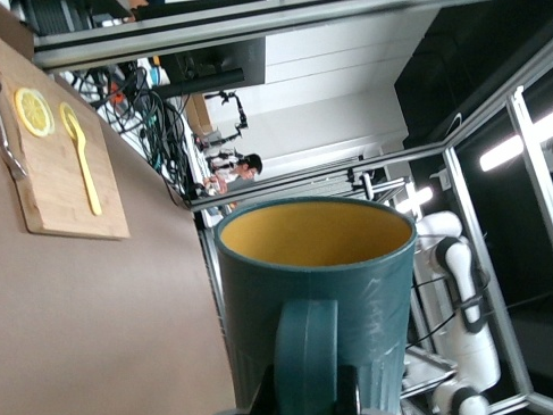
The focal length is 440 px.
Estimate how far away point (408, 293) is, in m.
0.153
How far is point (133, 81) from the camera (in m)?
1.071
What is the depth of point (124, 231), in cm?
79.5
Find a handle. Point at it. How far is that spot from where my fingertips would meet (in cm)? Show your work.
Where the fingertips would meet: pixel (309, 389), depth ≈ 16.4 cm
Handle: pixel (304, 365), depth ≈ 11.9 cm
Forward = object depth - fingertip depth = 11.9 - 16.4 = -4.5 cm
Right of the fingertips ≈ 0.2 cm
Down from the fingertips ≈ -2.4 cm
Distance = sqrt(forward^2 + right^2 + down^2) = sqrt((-4.5)^2 + 0.2^2 + (-2.4)^2) = 5.1 cm
